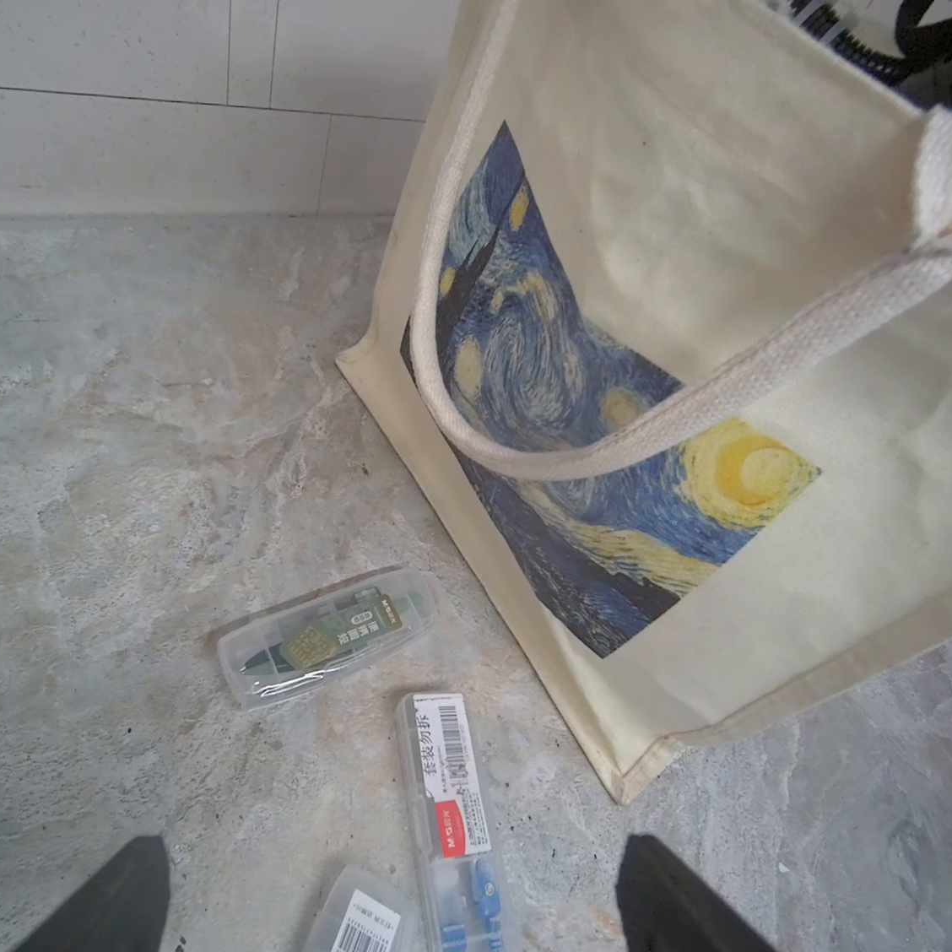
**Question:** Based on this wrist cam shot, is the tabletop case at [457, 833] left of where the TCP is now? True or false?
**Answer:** False

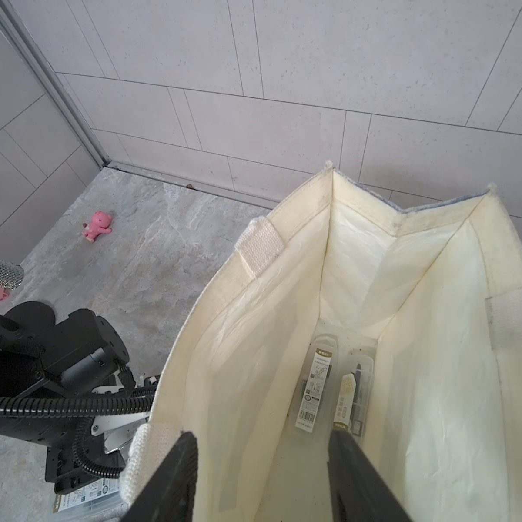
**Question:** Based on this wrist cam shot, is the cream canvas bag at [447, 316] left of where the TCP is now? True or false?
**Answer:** False

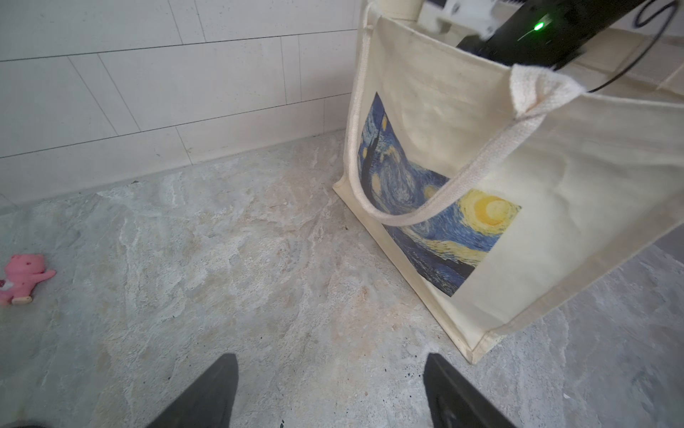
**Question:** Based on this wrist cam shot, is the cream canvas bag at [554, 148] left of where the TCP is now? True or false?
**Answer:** False

